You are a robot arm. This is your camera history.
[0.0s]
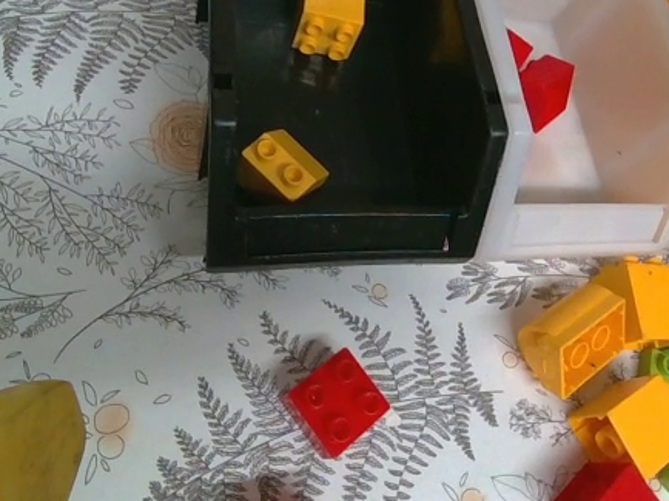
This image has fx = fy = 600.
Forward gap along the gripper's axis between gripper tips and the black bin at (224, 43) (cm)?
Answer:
In the pointing direction, the distance still to close between the jaws and the black bin at (224, 43) is 15.5 cm.
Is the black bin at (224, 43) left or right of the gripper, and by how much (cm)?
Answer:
Compared with the fingertips, the black bin at (224, 43) sits off to the side by 5.6 cm to the left.
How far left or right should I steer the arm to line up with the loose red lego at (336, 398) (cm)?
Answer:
Seen from the wrist camera, the loose red lego at (336, 398) is offset from the fingertips by 1.5 cm to the left.
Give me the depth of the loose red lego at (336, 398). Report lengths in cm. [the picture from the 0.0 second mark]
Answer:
The estimated depth of the loose red lego at (336, 398) from the camera is 24.2 cm.
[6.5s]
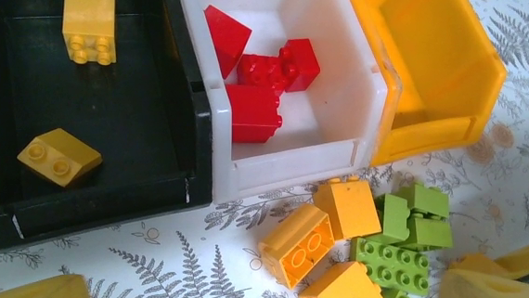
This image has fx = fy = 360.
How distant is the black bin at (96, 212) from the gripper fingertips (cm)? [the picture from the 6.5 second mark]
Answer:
The Euclidean distance from the gripper fingertips to the black bin at (96, 212) is 14.0 cm.
